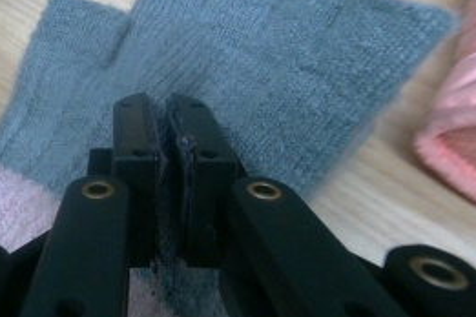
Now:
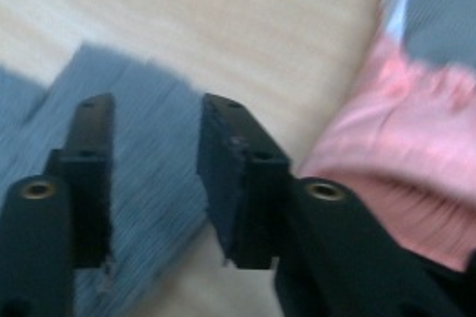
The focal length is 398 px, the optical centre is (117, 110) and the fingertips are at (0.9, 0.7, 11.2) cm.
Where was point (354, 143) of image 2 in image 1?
out of view
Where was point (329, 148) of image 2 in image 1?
[458, 105]
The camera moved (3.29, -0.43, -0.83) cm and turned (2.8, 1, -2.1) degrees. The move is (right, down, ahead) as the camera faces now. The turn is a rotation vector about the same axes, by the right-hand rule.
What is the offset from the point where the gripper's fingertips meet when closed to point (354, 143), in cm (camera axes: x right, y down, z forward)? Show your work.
In image 1: out of view, so can't triangulate
Estimated depth ≈ 13.2 cm
Right of the camera = (x - centre x) · depth / focal length = (354 - 117) · 13.2 / 398 = 7.9 cm
Down from the camera = (y - centre y) · depth / focal length = (143 - 110) · 13.2 / 398 = 1.1 cm
Offset = (right, down, depth) - fingertips = (7.9, 1.1, 13.2) - (0.9, 0.7, 11.2) = (7.0, 0.4, 2.0) cm
Between the fingers? no
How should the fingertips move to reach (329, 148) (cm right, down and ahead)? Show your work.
In image 1: (458, 105)
Lens distortion: small
Without the rotation = (458, 105) rotated by (-2.8, -1, 2.1) degrees = (446, 137)
Shift in x = 446 - 329 = 117 px
Pixels from centre = 446 - 117 = 329 px
Depth = (focal length · move right - pixels from centre · move ahead) / shift = (398 · 3.29 - 329 · (-0.83)) / 117 = (1309.42 - (-273.07)) / 117 = 1582.49 / 117 = 13.5 cm
Right of the camera = (x - centre x) · depth / focal length = (329 - 117) · 13.5 / 398 = 7.2 cm
Down from the camera = (y - centre y) · depth / focal length = (148 - 110) · 13.5 / 398 = 1.3 cm
Offset = (right, down, depth) - fingertips = (7.2, 1.3, 13.5) - (0.9, 0.7, 11.2) = (6.3, 0.6, 2.3) cm
Between the fingers? no
